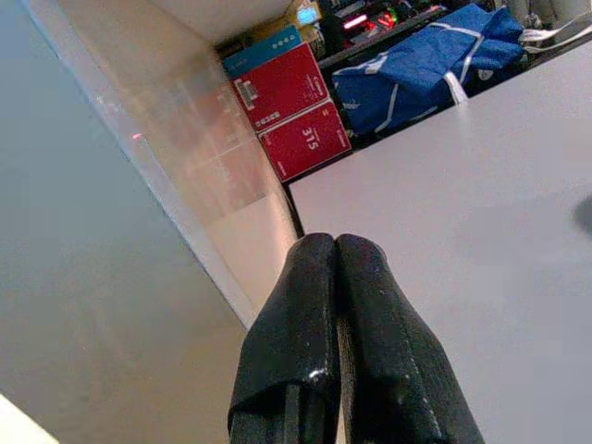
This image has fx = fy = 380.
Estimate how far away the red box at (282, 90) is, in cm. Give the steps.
Actual span: about 9.8 cm
Opposite edges: (268, 62), (294, 114)
Apparent span = sqrt((294 - 268)^2 + (114 - 62)^2) = 58 px
Depth = focal length * actual span / apparent span = 380 * 9.8 / 58 = 64.2 cm
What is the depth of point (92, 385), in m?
0.134
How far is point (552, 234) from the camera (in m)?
0.304
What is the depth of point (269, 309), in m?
0.070
